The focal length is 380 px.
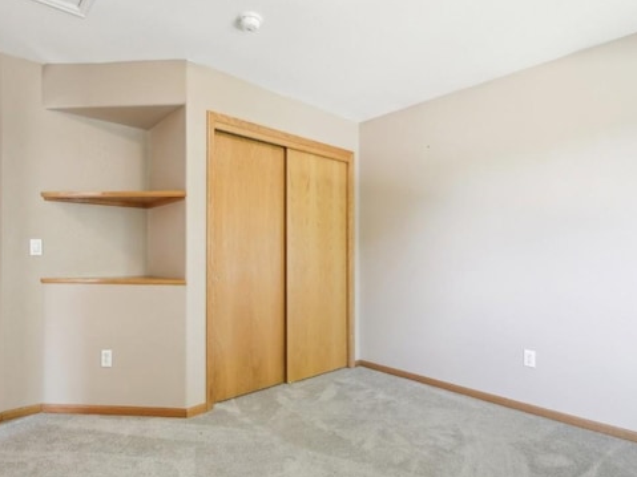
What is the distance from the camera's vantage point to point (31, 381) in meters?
2.39

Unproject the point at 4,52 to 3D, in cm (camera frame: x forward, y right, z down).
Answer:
(235, -199, -117)

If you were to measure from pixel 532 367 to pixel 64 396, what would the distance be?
3185 mm

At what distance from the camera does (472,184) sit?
9.71 feet

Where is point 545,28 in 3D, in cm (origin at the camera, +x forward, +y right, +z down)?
(226, 128, -118)

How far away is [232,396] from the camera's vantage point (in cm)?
274

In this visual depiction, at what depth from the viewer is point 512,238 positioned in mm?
2742

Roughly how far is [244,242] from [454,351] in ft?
6.10

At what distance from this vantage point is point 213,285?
2632mm

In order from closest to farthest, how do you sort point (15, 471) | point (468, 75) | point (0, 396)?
point (15, 471)
point (0, 396)
point (468, 75)

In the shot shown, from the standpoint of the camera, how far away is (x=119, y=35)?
2.22 m

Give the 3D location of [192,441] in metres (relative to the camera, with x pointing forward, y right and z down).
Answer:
(2.07, -0.73, 1.17)

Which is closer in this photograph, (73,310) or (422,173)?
(73,310)

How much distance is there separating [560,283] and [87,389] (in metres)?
3.21

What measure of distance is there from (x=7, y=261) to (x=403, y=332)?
301 cm

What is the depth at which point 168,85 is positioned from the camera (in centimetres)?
252

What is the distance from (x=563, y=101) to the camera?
2.56 m

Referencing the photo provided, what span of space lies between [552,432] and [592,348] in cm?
57

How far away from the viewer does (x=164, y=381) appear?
243cm

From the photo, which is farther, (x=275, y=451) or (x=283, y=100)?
(x=283, y=100)

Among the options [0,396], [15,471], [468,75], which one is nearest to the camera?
[15,471]

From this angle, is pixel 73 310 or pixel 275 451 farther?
pixel 73 310

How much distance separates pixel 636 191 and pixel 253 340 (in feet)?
8.68
